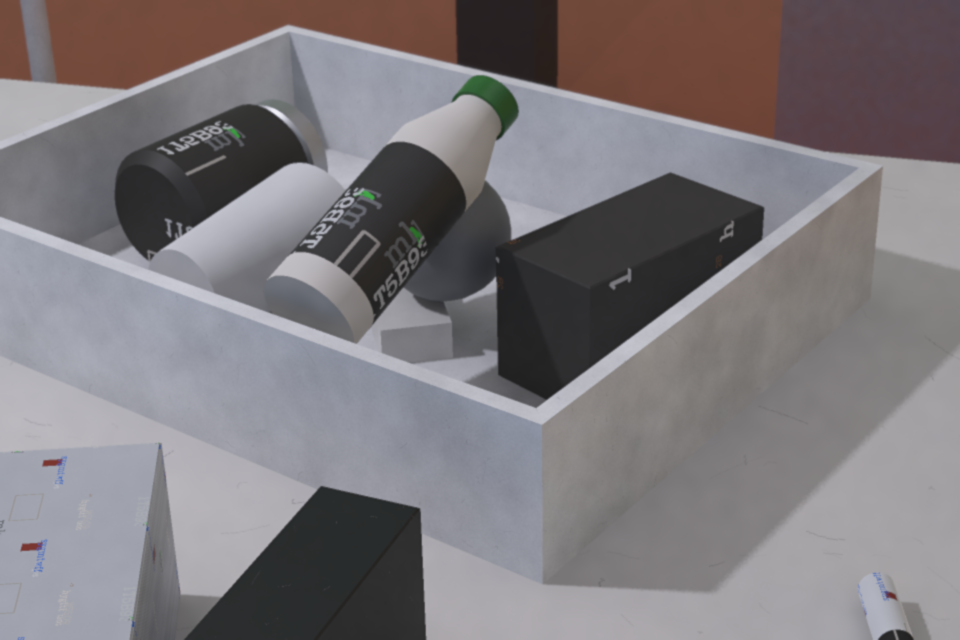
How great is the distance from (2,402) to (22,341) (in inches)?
1.46

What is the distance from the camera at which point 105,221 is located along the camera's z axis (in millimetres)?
993

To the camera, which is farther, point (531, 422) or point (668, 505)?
point (668, 505)

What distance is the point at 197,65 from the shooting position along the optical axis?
1025mm

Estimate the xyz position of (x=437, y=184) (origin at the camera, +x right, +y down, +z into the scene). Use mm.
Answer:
(-19, -61, 781)

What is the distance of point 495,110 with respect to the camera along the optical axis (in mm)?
821

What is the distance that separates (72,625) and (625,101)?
116.30 inches

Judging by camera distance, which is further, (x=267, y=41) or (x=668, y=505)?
(x=267, y=41)

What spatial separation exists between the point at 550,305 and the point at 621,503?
10.5 cm

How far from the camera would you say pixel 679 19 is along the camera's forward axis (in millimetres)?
3877

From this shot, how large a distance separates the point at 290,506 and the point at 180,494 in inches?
1.98

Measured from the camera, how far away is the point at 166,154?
91.1 centimetres

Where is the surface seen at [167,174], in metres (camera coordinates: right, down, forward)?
(-0.162, -0.076, 0.906)

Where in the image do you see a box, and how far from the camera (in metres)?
(610,275), 0.778 metres

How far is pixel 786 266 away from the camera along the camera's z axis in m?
0.810

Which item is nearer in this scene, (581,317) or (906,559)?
(906,559)

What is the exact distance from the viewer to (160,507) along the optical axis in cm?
65.0

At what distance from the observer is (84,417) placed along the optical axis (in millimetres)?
820
